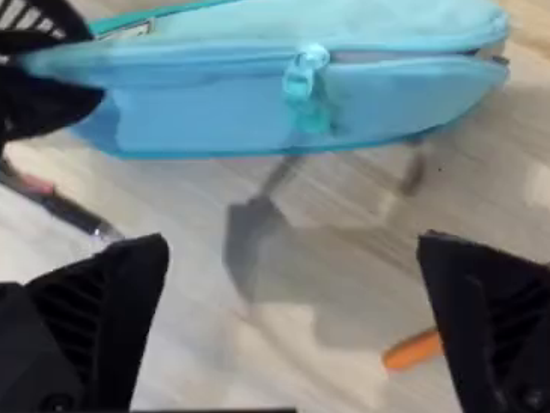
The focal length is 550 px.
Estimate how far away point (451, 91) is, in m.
0.225
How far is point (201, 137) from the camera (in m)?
0.282
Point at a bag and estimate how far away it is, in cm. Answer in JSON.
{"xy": [333, 65], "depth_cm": 21.7}
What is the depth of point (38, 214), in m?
0.350
